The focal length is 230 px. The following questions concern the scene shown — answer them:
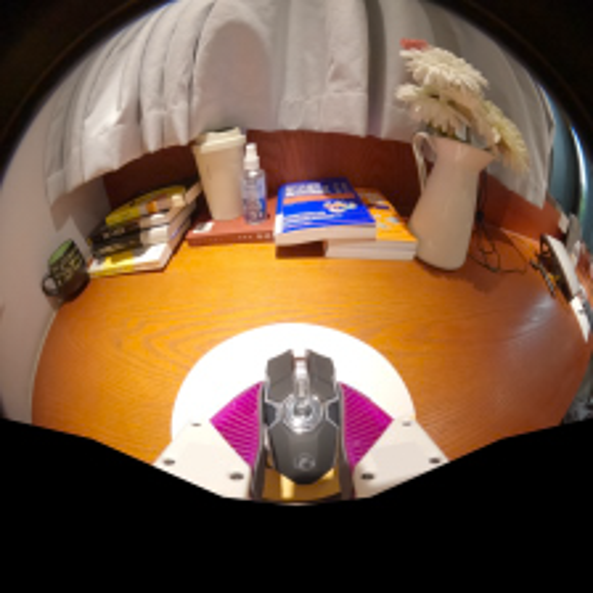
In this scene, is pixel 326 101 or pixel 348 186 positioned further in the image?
pixel 348 186

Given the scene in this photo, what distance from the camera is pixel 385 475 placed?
5.8 centimetres

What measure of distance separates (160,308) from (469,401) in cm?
40.8

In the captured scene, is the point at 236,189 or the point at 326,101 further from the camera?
the point at 236,189

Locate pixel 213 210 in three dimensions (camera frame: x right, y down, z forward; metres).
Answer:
(-0.153, -0.155, 0.383)

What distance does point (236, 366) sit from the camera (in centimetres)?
22.2

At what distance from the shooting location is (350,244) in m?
0.329

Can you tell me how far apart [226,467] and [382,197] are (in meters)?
0.501

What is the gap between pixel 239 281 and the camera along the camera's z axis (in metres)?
0.315

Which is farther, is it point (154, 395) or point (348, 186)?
point (348, 186)

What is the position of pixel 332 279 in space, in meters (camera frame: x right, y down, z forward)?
(0.048, -0.023, 0.316)

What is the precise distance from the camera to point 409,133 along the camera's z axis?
0.293 m

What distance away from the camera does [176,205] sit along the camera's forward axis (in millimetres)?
327

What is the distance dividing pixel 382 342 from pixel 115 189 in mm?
664

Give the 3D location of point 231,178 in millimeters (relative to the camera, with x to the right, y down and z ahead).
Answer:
(-107, -191, 334)

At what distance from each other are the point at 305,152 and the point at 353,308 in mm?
342

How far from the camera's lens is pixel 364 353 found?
0.231 metres

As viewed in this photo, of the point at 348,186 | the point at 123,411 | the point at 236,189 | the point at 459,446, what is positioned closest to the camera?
the point at 459,446

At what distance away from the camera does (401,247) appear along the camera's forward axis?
331mm

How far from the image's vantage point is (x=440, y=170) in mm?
261

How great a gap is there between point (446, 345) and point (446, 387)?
0.058 meters

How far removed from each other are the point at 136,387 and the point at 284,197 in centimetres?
38.7

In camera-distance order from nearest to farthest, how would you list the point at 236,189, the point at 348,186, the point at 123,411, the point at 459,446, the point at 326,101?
1. the point at 459,446
2. the point at 123,411
3. the point at 326,101
4. the point at 236,189
5. the point at 348,186
